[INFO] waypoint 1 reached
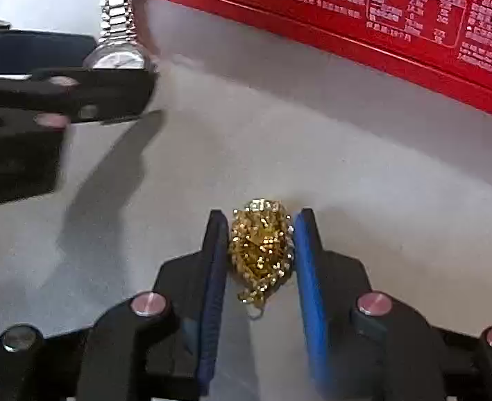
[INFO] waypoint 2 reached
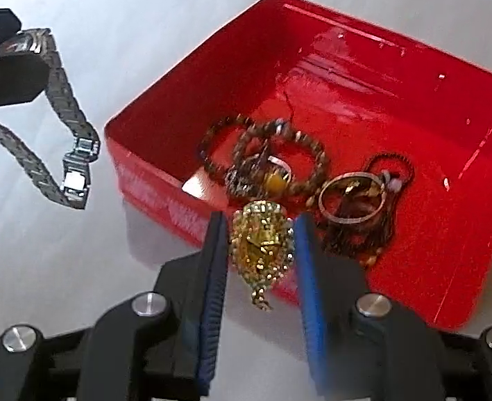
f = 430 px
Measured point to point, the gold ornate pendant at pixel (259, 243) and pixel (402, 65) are 295 mm apart.
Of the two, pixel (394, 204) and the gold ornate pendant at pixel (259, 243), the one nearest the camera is the gold ornate pendant at pixel (259, 243).
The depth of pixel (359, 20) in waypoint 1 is 141 mm.
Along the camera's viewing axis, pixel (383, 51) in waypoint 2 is 354 mm out.
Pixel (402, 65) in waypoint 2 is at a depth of 353 mm.
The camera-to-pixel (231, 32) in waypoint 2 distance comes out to 343 mm.
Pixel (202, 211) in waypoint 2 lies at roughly 248 mm from the camera.
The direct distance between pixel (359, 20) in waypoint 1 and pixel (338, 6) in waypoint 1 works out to 9 mm.
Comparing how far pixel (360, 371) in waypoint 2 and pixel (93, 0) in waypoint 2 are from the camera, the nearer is pixel (360, 371) in waypoint 2.
